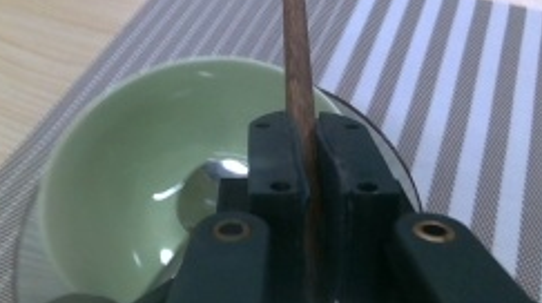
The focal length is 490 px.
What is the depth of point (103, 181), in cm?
21.1
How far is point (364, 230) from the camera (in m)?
0.075
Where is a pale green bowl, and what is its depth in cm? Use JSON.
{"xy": [168, 123], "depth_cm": 22.9}
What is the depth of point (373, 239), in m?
0.076
